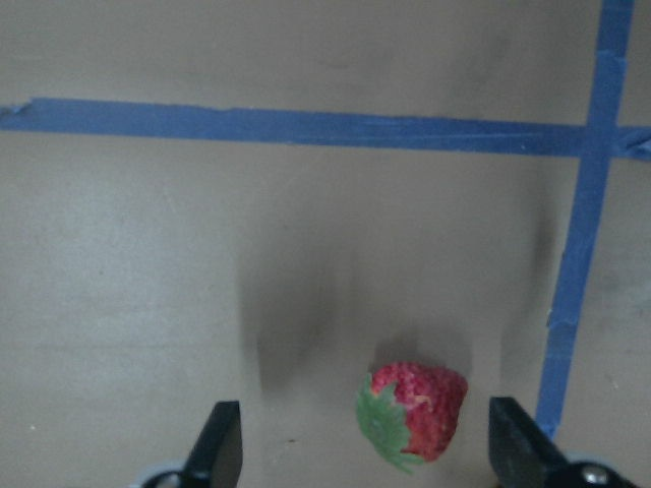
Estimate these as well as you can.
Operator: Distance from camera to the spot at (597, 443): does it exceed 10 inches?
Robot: no
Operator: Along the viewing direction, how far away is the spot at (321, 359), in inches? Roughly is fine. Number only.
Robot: 6
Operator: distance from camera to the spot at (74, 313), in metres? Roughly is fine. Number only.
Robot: 0.15
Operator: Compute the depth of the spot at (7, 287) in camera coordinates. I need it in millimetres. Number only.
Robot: 152
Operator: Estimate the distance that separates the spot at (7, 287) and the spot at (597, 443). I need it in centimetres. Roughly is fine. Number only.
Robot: 21
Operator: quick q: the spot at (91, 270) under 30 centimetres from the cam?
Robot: yes
